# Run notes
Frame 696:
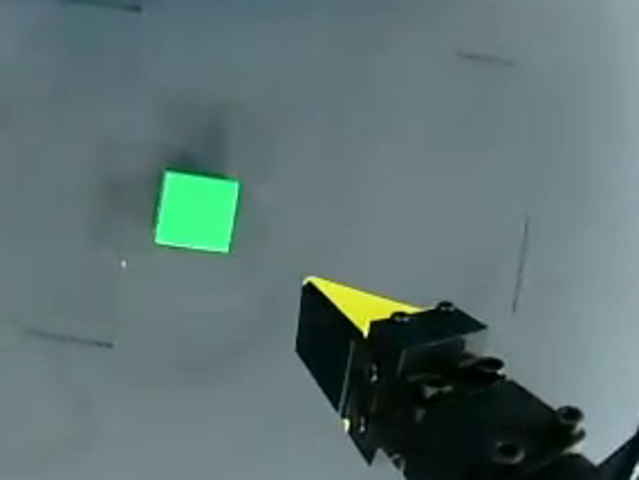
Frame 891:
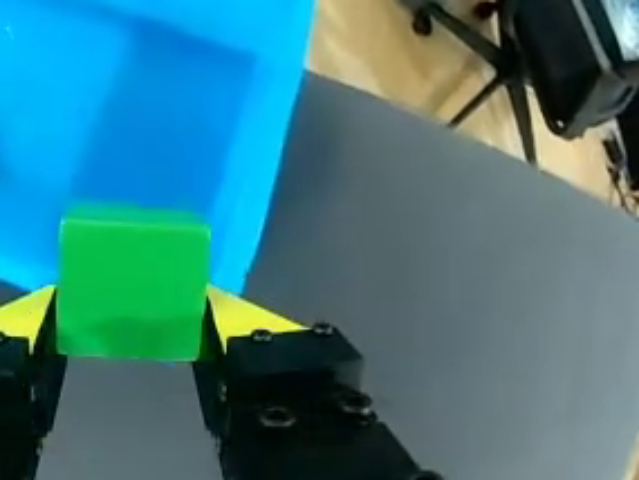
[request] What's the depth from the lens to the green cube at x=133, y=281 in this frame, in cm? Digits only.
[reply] 9.5
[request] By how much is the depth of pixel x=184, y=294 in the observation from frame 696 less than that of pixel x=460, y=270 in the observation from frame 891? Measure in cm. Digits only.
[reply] 8.9
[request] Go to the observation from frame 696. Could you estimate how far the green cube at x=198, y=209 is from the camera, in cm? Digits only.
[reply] 17.8
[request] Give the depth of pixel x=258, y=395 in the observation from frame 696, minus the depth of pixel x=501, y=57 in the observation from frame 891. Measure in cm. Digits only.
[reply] -87.6
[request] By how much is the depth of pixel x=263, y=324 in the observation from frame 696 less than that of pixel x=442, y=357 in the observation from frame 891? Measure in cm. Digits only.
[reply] 6.5
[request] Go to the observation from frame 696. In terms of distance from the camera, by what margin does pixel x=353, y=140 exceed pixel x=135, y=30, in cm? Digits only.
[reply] 4.1
